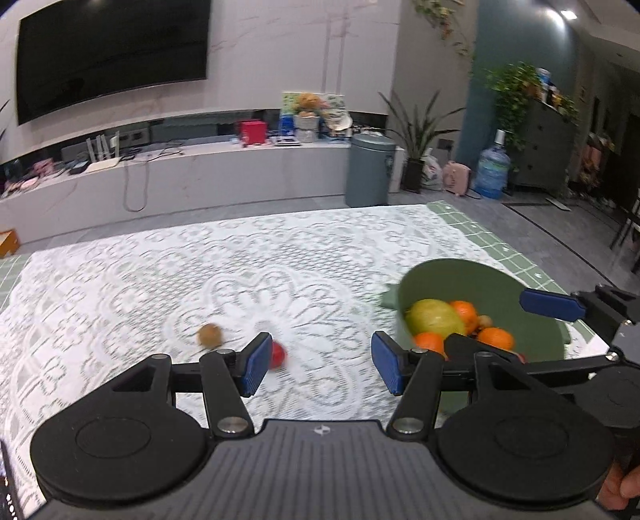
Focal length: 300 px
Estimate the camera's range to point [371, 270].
0.4 metres.
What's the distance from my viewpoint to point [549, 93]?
2.0 metres.
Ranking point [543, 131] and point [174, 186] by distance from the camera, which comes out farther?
Point [543, 131].
